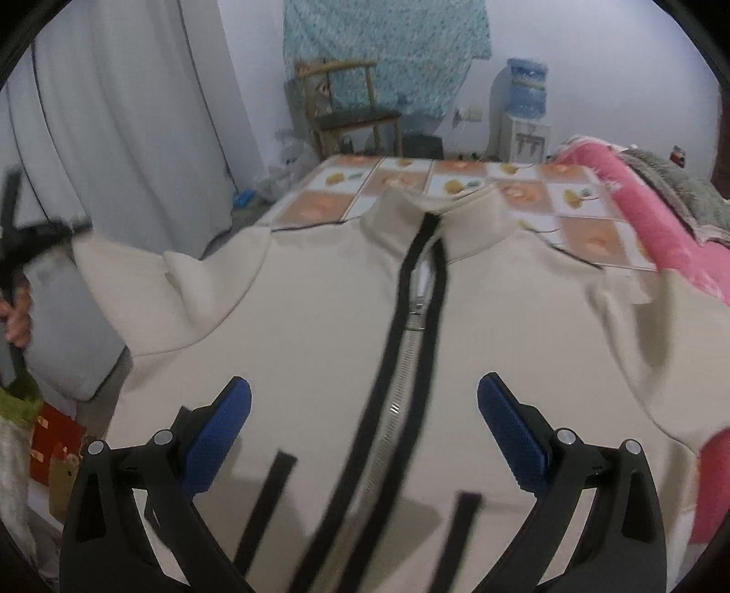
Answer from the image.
(1) Where in the image can you see a cream zip-up jacket?
Solution: (297, 319)
(2) Guess how far the spot at (217, 344) is from the lens. Reply in plain English.
Solution: The distance between the lens and the spot at (217, 344) is 229 mm.
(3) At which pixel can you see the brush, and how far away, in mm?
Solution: This photo doesn't show any brush.
(4) Estimate the distance that separates the wooden chair at (351, 110) and the spot at (231, 248). Reply in plain English.
Solution: Straight-line distance, the wooden chair at (351, 110) to the spot at (231, 248): 1457 mm.
(5) depth from camera for the spot at (522, 251)
Reply in plain English.
Solution: The spot at (522, 251) lies at roughly 262 mm from the camera.
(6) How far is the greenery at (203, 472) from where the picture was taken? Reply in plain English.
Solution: The camera can't see the greenery from here.
